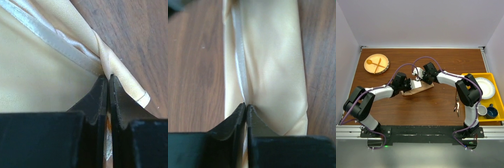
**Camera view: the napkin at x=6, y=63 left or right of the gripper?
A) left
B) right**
A) left

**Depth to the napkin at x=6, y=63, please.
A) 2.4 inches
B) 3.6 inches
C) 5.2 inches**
C) 5.2 inches

